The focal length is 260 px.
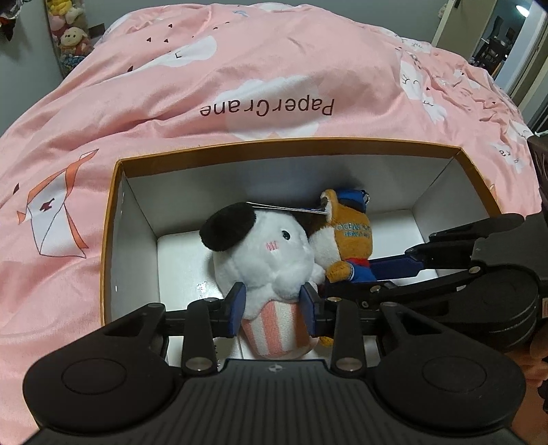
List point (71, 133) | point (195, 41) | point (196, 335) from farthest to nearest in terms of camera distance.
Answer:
point (195, 41)
point (71, 133)
point (196, 335)

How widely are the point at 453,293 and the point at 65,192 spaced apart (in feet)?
0.993

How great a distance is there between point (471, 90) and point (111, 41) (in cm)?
96.5

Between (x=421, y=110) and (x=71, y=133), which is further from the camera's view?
(x=421, y=110)

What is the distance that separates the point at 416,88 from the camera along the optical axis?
39.9 cm

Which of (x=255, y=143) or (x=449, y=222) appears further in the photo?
(x=449, y=222)

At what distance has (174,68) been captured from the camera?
29.4 cm

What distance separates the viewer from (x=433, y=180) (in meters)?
0.229

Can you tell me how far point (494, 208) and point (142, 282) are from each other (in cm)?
29.5

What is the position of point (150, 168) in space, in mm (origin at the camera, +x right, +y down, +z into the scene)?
(-75, -36, 137)

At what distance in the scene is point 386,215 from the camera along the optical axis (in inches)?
10.68

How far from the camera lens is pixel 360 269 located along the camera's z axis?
0.564ft

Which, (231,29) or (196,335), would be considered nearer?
(196,335)

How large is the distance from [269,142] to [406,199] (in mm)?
187

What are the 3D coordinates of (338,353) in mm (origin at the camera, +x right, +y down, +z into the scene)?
(18, 36, 66)

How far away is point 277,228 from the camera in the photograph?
160 mm

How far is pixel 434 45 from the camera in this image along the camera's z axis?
1.212 meters

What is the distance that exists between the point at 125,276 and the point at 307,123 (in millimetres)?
285

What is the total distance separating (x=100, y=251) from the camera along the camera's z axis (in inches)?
6.55

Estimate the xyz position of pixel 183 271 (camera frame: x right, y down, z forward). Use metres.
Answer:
(-0.069, 0.032, 0.182)

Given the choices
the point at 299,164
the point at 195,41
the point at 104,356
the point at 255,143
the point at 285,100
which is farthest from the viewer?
the point at 195,41

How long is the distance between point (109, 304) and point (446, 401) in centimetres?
13.0

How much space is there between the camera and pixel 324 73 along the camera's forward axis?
284mm
